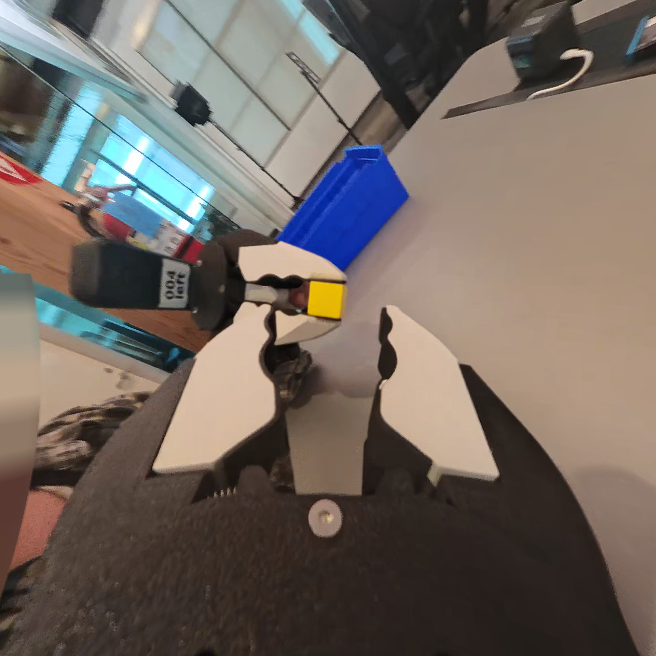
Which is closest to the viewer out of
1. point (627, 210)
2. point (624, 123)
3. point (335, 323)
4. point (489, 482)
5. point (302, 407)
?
point (489, 482)

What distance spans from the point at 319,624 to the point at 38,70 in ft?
15.093

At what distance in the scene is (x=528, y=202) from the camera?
305mm

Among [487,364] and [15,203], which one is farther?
[15,203]

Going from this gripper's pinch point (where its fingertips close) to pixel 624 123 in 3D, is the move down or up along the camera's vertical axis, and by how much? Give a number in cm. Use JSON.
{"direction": "up", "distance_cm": 19.0}

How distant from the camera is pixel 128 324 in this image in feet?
10.704

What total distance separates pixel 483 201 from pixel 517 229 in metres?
0.084

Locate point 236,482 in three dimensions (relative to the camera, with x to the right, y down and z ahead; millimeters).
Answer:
(-22, 37, 66)

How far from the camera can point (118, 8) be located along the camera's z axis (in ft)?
10.754

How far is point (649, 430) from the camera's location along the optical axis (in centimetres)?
16.1

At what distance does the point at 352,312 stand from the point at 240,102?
516.9 centimetres

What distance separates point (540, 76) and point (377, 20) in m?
2.006

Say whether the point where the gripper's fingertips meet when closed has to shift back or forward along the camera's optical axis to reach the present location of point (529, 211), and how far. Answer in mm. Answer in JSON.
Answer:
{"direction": "forward", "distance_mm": 155}

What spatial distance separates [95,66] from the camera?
2.530 m

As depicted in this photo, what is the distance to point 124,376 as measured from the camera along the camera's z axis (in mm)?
2075

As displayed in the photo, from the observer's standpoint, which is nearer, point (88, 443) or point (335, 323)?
point (335, 323)

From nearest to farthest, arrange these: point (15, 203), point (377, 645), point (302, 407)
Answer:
1. point (377, 645)
2. point (302, 407)
3. point (15, 203)

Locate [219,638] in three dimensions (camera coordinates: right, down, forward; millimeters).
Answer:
(-15, 42, 37)

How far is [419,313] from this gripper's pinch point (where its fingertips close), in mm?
230

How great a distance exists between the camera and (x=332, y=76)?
4.154m

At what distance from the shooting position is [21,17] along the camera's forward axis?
1867 millimetres

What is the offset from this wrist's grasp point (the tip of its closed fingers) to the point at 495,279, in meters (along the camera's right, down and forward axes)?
(0.175, -0.042, 0.143)

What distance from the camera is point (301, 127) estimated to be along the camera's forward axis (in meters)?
4.378

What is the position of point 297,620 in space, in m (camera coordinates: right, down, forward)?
(-0.004, 0.041, 0.038)

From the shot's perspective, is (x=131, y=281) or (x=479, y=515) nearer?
(x=479, y=515)

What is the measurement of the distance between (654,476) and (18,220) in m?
1.011

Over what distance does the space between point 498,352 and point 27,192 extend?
955 millimetres
